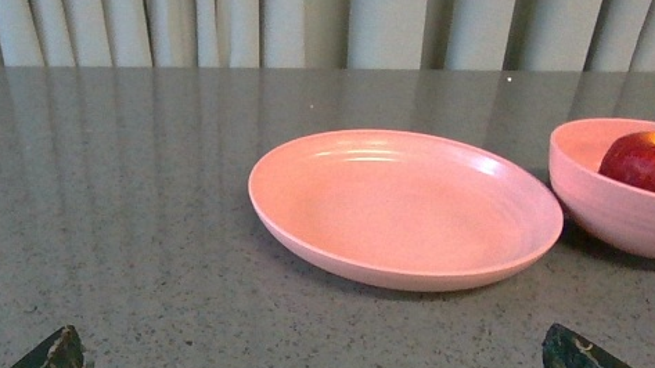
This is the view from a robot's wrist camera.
Q: find the forward offset of the bowl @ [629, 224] from the fingertips along the gripper's pointing direction
[millimeters]
A: 184
Q: The plate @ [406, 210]: how far in front of the fingers, along the direction the hand points, in millimeters?
A: 249
Q: You're trying to reach the bowl. Move left or right?
A: right
Q: side-to-side offset of the plate from fingertips
[millimeters] Positive means right.
A: 96
